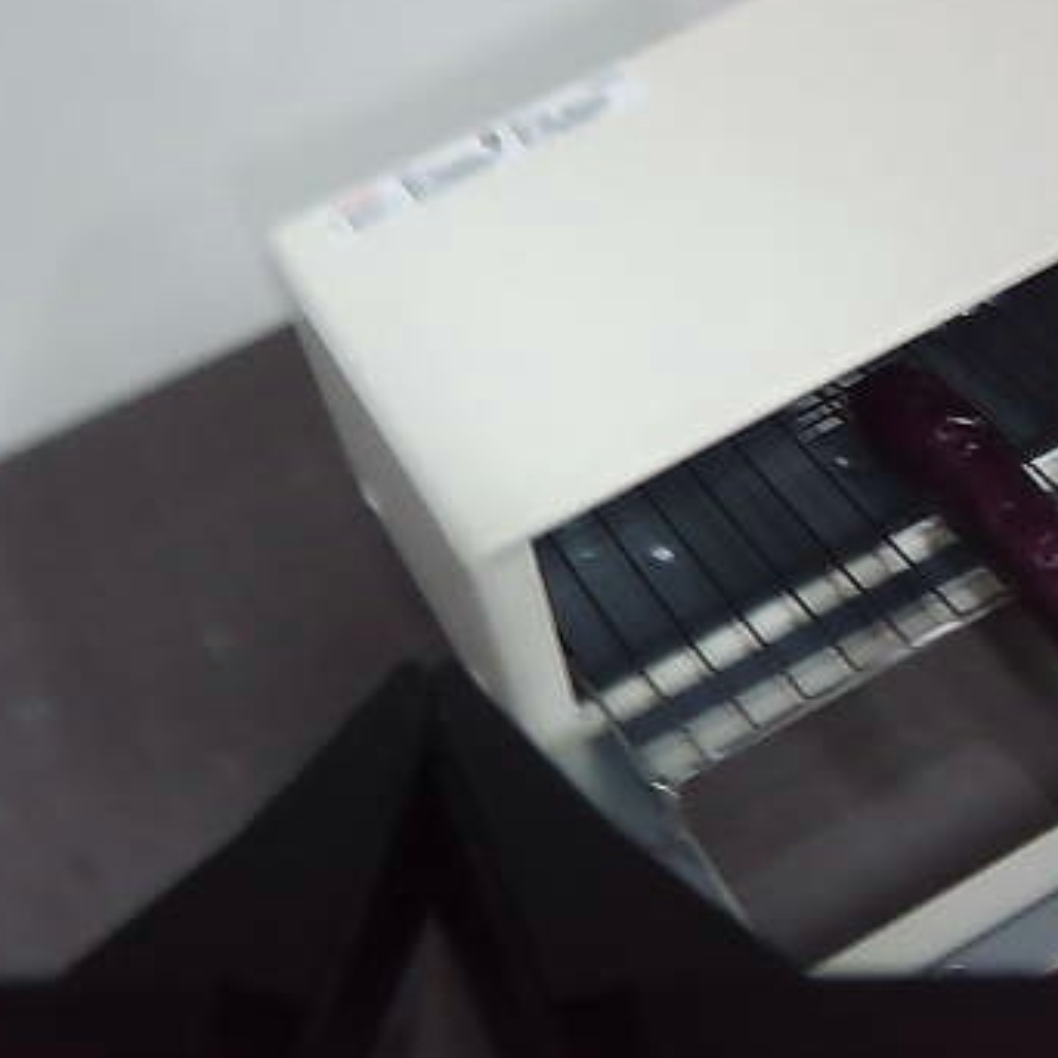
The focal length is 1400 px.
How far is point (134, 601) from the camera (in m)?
0.75
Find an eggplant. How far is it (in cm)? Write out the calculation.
Location: (1006, 518)
Endpoints: (987, 562), (1050, 502)
Size in the image = sqrt((1050 - 987)**2 + (562 - 502)**2) = 87 px
Real size ~ 3.4 cm
Distance = focal length * real size / size in the image = 1400 * 3.4 / 87 = 54.7 cm
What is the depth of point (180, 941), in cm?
8.2
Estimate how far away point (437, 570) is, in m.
0.57
